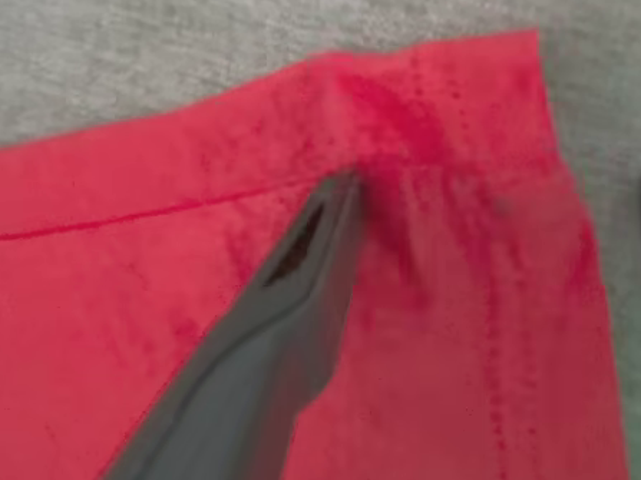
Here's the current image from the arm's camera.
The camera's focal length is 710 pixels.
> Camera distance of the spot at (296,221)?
9.6 cm
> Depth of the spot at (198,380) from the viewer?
7.8 cm
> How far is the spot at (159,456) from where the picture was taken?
7.2 cm
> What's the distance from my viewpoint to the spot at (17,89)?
11.8 cm
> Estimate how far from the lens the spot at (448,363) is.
10.3 cm
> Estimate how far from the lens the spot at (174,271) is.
11.5 cm
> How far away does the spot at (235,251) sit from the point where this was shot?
11.1 cm
